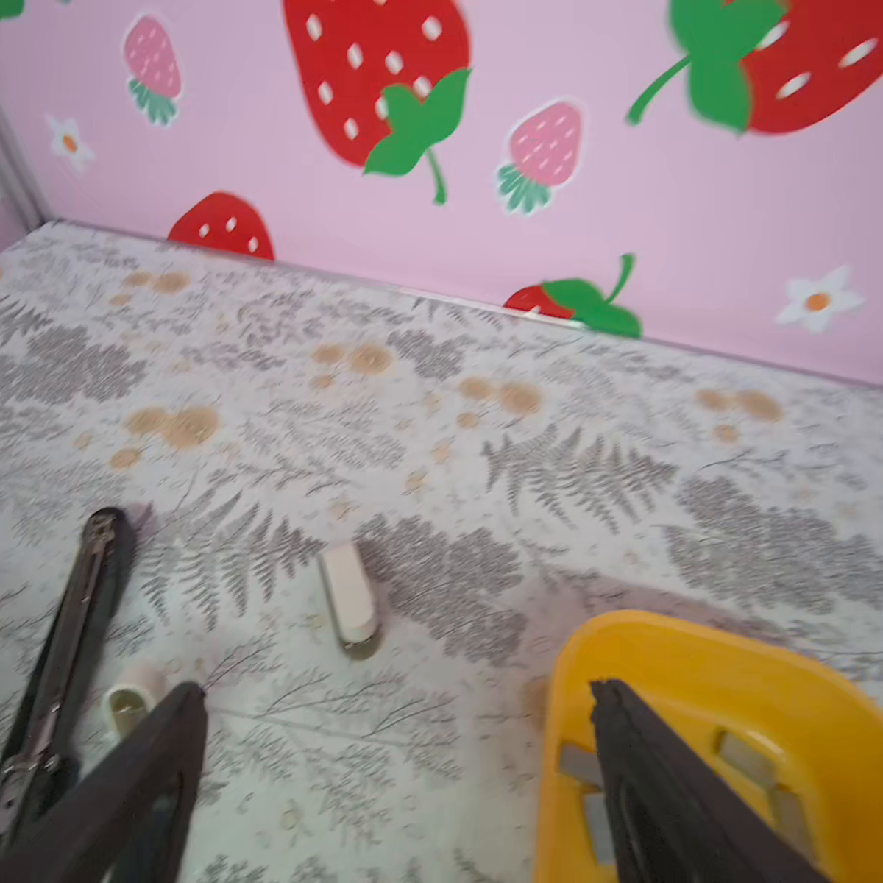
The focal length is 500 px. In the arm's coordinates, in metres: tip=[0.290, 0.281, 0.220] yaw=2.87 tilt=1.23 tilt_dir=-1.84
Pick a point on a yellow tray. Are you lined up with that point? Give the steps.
Yellow tray: at (720, 682)
Where the gripper would land if lowered vertically: (394, 850)
Offset right in the image ≈ 0.177 m
Offset up in the image ≈ 0.063 m
Image right, in the arm's axes = (cos(yaw), sin(yaw)) = (cos(2.87), sin(2.87)) = (-0.963, 0.268)
Image up, in the arm's axes = (-sin(yaw), cos(yaw)) = (-0.268, -0.963)
Move = offset right · image right + offset up · image up = 0.177 · (-0.963, 0.268) + 0.063 · (-0.268, -0.963) = (-0.187, -0.013) m
Goal = tip + move = (0.290, 0.281) + (-0.187, -0.013) = (0.103, 0.268) m
Length of the move = √((-0.187)² + (-0.013)²) = 0.187 m
Lined up (within 0.02 m)? 0.187 ≥ 0.02, so no
